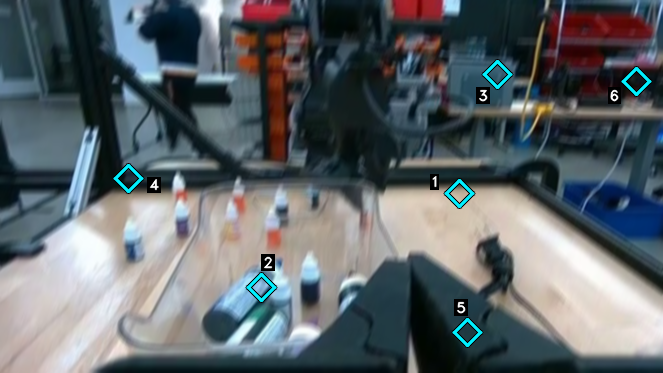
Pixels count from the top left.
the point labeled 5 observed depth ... 0.06 m
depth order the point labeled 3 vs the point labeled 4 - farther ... The point labeled 3
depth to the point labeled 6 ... 3.22 m
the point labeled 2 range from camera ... 0.37 m
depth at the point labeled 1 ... 0.71 m
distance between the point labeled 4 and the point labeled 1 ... 0.56 m
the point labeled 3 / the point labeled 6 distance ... 1.93 m
